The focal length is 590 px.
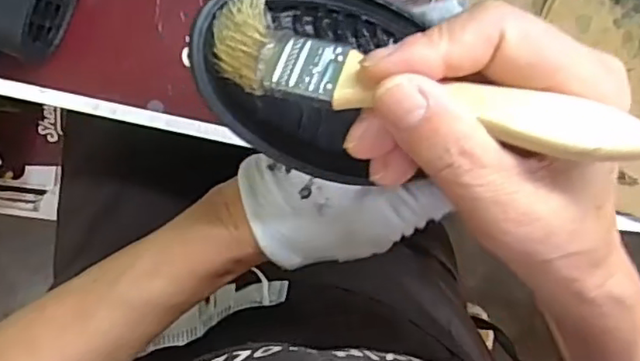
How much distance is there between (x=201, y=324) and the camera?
13.99 inches

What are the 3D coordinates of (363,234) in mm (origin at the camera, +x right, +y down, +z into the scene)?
(19, 23, 260)

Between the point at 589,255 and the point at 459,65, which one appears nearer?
the point at 459,65

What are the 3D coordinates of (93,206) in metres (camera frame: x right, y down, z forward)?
(-0.198, 0.023, 0.527)

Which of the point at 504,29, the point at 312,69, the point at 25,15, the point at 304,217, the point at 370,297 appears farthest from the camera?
the point at 370,297

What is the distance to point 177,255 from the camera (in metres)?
0.278

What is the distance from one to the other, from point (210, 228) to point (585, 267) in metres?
0.162

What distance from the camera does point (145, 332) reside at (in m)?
0.293

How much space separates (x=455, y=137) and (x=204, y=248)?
15.1 centimetres

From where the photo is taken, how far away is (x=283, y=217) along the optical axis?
0.870 feet

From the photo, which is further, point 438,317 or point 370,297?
point 438,317

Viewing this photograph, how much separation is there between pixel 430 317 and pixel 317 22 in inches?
10.54

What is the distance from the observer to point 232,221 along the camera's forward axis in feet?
0.906

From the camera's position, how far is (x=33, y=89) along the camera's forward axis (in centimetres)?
39.5

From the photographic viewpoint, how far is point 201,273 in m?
0.284

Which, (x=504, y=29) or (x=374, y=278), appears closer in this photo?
(x=504, y=29)

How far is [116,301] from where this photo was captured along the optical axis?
0.917ft

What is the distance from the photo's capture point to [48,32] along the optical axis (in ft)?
1.253

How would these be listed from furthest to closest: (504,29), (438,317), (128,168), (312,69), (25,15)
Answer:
(128,168)
(438,317)
(25,15)
(312,69)
(504,29)

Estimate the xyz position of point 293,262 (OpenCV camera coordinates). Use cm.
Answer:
(-1.2, 3.7, 27.4)

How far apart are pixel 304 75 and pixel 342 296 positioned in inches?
8.61

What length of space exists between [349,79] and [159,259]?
14.2 cm

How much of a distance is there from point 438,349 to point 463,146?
257 millimetres
